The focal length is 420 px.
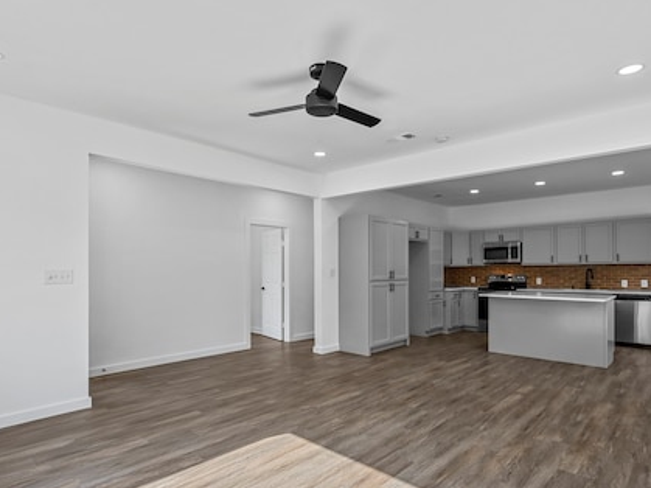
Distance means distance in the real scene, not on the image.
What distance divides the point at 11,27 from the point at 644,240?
8.32 meters

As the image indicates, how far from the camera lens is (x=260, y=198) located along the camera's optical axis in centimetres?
699

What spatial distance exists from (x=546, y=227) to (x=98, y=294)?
7533 mm

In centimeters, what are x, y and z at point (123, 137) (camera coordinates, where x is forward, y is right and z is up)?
(424, -198, 103)

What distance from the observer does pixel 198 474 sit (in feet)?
8.38

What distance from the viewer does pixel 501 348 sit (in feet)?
20.1

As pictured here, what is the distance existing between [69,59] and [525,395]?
4.81 metres

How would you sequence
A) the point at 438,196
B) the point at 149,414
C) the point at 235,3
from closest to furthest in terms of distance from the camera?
1. the point at 235,3
2. the point at 149,414
3. the point at 438,196

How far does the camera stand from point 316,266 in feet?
21.4

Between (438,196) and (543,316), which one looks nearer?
(543,316)

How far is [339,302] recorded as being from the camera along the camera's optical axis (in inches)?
261

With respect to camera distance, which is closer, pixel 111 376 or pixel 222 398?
pixel 222 398

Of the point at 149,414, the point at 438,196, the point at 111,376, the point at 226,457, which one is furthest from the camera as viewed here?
the point at 438,196

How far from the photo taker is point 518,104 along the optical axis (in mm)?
3672

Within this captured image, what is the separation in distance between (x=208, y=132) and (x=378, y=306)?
3522 mm

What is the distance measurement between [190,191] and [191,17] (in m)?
3.86

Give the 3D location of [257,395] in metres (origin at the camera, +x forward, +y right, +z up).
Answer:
(4.23, -0.70, -1.57)

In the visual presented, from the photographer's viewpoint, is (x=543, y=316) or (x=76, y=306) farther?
(x=543, y=316)

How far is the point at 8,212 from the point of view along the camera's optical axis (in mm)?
3536

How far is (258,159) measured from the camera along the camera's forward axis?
5502 millimetres

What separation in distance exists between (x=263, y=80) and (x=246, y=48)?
1.41ft

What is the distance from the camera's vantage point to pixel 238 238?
6653mm

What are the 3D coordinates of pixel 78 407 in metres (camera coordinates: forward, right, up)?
(3.80, -2.27, -1.52)
